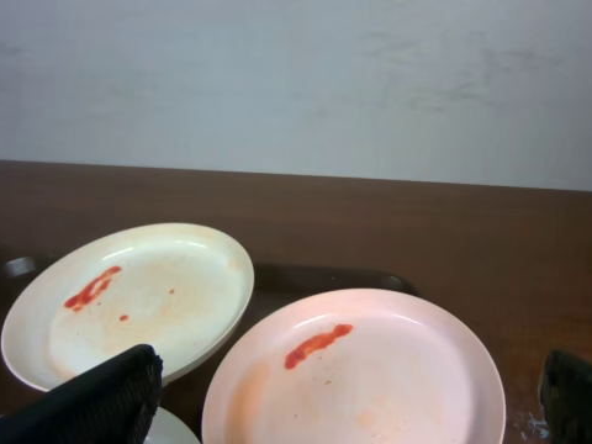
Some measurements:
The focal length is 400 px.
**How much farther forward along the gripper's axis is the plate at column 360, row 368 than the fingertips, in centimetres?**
15.3

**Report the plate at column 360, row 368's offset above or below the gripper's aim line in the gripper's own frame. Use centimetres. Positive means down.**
15.2

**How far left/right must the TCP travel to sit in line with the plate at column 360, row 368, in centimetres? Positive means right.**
0.9

